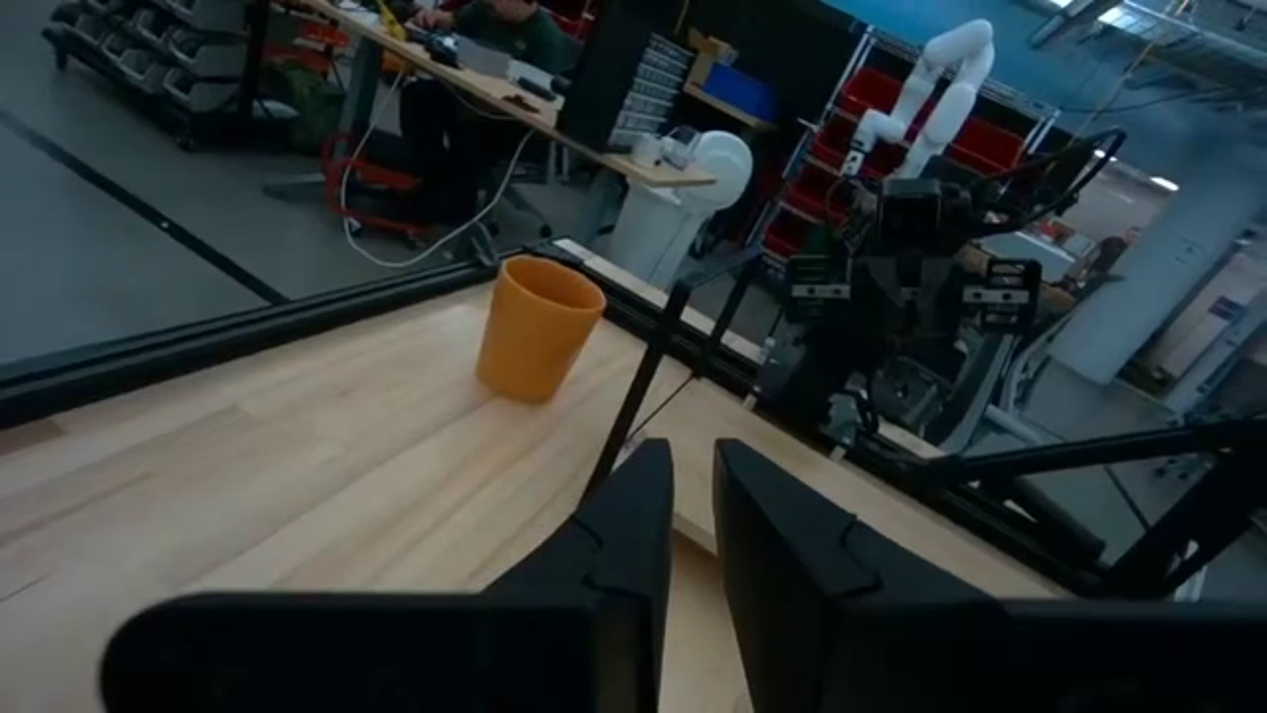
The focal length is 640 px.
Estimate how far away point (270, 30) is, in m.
2.641
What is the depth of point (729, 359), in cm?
76.0
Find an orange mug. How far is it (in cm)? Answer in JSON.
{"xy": [547, 307], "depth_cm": 48.4}
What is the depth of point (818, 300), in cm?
52.6
